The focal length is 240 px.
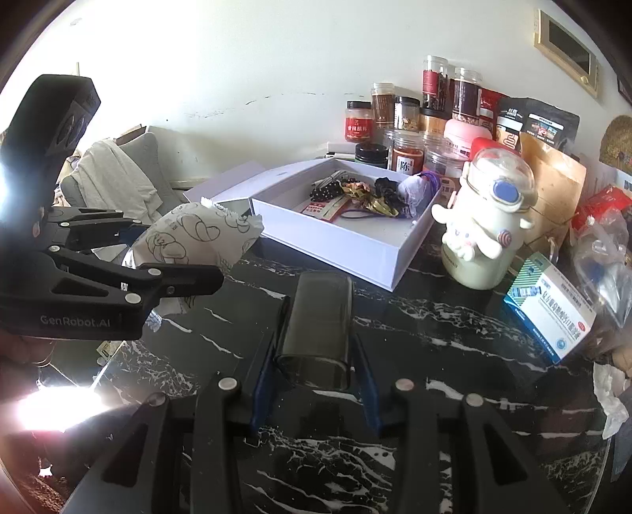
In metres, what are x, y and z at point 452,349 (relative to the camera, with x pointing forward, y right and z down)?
(0.211, 0.140, 0.077)

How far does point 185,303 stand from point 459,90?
55.4 cm

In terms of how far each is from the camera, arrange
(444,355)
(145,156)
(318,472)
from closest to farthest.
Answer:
(318,472) < (444,355) < (145,156)

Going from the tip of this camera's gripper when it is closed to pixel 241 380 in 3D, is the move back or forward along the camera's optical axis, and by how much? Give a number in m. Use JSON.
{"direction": "back", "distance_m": 0.048}

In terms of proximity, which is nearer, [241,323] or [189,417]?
[189,417]

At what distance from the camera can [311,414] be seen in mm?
179

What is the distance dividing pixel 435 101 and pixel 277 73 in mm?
442

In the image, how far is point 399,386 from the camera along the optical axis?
74 mm

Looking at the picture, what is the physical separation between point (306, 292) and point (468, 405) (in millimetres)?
81

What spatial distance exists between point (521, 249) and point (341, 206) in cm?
34.3

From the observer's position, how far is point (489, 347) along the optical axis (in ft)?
0.670

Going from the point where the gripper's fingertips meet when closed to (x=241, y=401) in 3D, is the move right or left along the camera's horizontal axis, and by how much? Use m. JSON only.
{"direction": "left", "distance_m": 0.026}

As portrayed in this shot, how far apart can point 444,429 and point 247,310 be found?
0.772 ft

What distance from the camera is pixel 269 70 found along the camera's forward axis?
517mm

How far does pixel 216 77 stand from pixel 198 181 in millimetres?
449

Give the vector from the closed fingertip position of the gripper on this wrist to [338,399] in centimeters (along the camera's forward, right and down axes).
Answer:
(5.8, 1.9, 7.1)

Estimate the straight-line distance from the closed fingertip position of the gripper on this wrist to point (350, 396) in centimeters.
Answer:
9.6

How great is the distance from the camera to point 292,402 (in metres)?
0.187

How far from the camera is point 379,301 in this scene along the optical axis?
0.868ft

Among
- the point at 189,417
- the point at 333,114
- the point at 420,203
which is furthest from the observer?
the point at 333,114

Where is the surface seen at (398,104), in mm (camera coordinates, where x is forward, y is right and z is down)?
(430, 192, -385)

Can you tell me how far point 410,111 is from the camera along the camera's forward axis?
42.7cm

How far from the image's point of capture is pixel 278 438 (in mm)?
163

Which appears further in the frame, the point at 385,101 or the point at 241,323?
the point at 385,101

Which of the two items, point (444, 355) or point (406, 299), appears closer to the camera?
point (444, 355)

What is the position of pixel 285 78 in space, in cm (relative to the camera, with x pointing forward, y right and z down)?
(52.4, -8.2, -55.4)

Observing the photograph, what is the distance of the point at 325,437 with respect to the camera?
0.163 m
